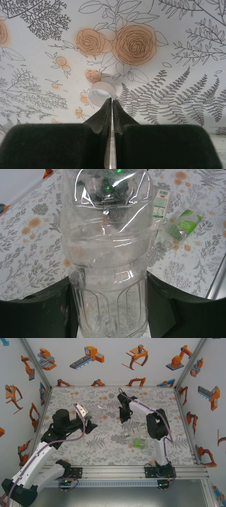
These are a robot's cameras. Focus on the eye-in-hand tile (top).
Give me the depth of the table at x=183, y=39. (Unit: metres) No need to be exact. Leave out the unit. 0.11
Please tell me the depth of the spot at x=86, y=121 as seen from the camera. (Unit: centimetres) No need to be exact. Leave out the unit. 9
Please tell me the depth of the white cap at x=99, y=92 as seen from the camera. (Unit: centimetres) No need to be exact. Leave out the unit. 17
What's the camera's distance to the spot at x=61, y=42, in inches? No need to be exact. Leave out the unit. 5
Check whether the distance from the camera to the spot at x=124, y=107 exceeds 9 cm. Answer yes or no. Yes.
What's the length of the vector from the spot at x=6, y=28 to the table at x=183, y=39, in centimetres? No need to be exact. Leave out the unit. 17
